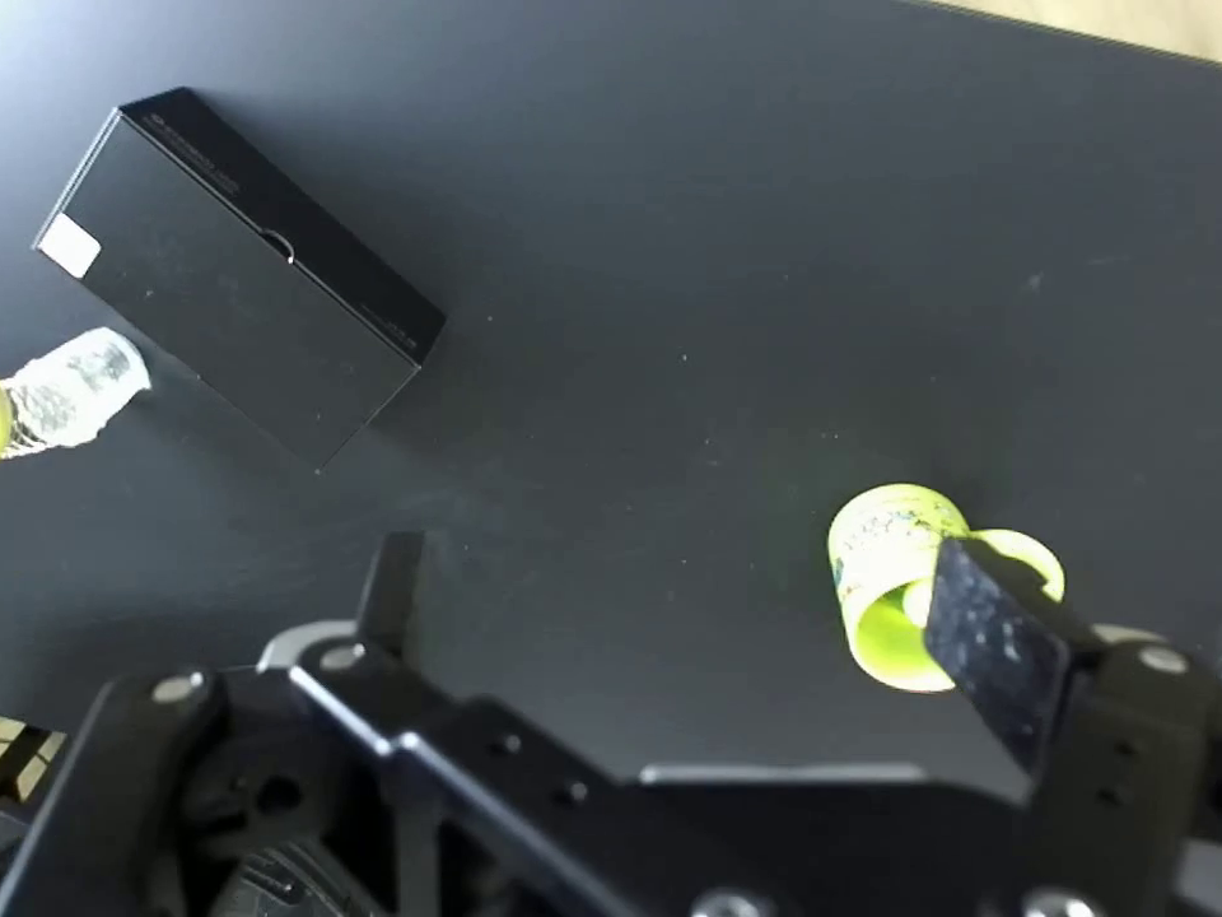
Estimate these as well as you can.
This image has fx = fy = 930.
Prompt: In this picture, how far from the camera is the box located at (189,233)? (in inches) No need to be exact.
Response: 19 inches.

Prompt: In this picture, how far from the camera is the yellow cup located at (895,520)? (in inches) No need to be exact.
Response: 22 inches.

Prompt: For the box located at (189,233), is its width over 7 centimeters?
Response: Yep.

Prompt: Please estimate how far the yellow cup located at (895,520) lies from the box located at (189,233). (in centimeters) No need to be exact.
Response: 43 centimeters.

